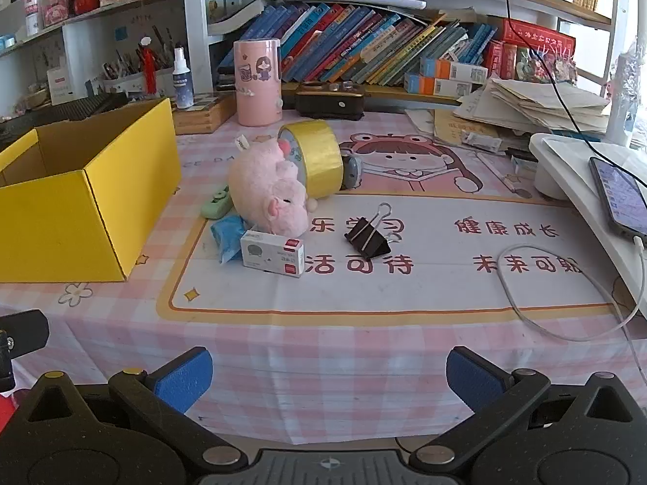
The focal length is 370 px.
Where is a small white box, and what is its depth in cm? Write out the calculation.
Location: (273, 254)
Edge pixels: (241, 247), (304, 260)
Span in pixels = √((304 − 241)² + (260 − 247)²) = 64 px
Physical span ≈ 5.8 cm
Distance = focal length × physical span / span in pixels = 370 × 5.8 / 64 = 33.5 cm
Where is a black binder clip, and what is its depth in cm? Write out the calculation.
Location: (368, 237)
Edge pixels: (367, 220), (390, 252)
Span in pixels = √((390 − 367)² + (252 − 220)²) = 39 px
Physical span ≈ 3.7 cm
Distance = focal length × physical span / span in pixels = 370 × 3.7 / 39 = 35.1 cm
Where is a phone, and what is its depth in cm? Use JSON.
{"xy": [624, 200], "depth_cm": 31.7}
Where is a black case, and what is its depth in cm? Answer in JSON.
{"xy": [328, 98], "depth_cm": 63.5}
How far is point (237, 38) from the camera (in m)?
0.706
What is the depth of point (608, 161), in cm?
38.5
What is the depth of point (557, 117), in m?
0.487
